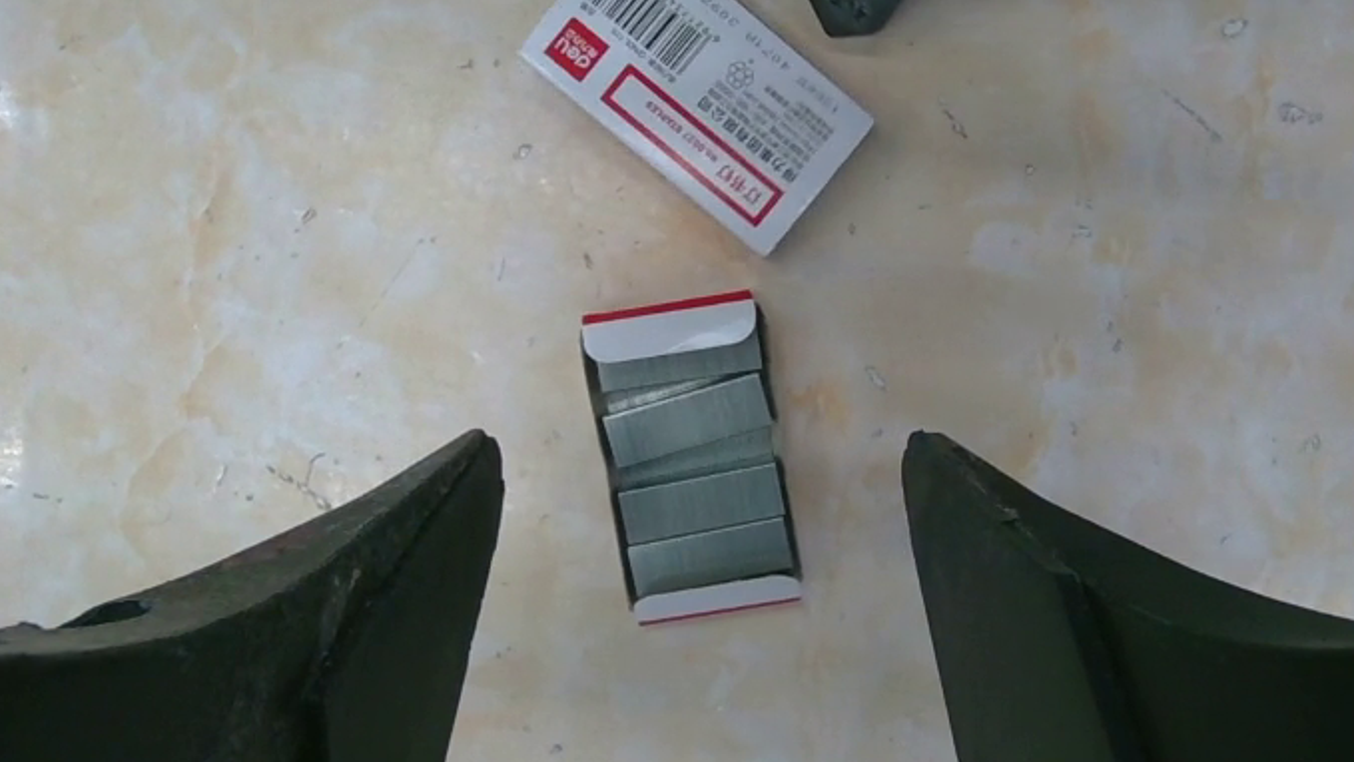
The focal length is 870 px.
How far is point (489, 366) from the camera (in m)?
0.199
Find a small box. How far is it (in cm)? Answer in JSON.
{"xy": [669, 62], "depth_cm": 18.2}
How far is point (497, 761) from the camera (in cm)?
20.7
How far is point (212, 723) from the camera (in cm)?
6.3
